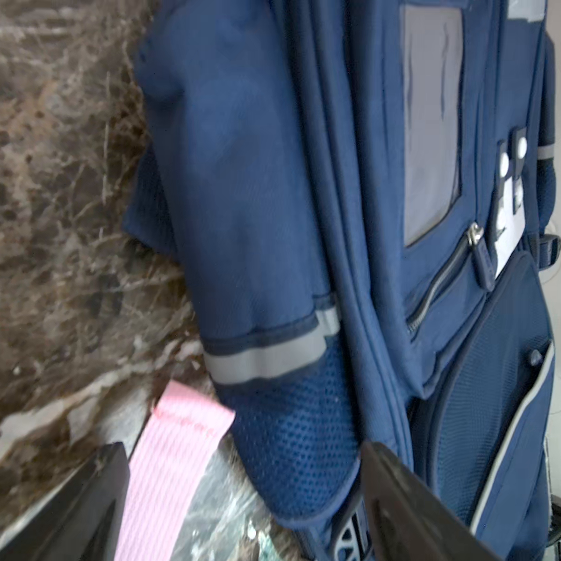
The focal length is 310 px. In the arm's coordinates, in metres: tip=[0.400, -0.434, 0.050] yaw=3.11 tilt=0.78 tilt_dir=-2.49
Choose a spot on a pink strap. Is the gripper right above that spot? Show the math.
Pink strap: pixel (187, 425)
Where the gripper would land: (210, 432)
Error right in the image ≈ -0.006 m
Error up in the image ≈ 0.002 m
Image right, in the arm's axes = (cos(yaw), sin(yaw)) = (cos(3.11), sin(3.11)) = (-1.000, 0.032)
Image up, in the arm's axes = (-sin(yaw), cos(yaw)) = (-0.032, -1.000)
Move = error right · image right + error up · image up = -0.006 · (-1.000, 0.032) + 0.002 · (-0.032, -1.000) = (0.006, -0.002) m
Target = tip + move = (0.400, -0.434) + (0.006, -0.002) = (0.406, -0.436) m
Length of the move = √(0.006² + (-0.002)²) = 0.006 m
Lined up (within 0.02 m)? 0.006 < 0.02, so yes
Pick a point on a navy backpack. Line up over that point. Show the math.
Navy backpack: pixel (343, 193)
Where the gripper would land: (210, 432)
Error right in the image ≈ 0.026 m
Error up in the image ≈ 0.075 m
Image right, in the arm's axes = (cos(yaw), sin(yaw)) = (cos(3.11), sin(3.11)) = (-1.000, 0.032)
Image up, in the arm's axes = (-sin(yaw), cos(yaw)) = (-0.032, -1.000)
Move = error right · image right + error up · image up = 0.026 · (-1.000, 0.032) + 0.075 · (-0.032, -1.000) = (-0.028, -0.074) m
Target = tip + move = (0.400, -0.434) + (-0.028, -0.074) = (0.372, -0.508) m
Length of the move = √((-0.028)² + (-0.074)²) = 0.079 m
Already lined up (within 0.02 m)? 0.079 ≥ 0.02, so no
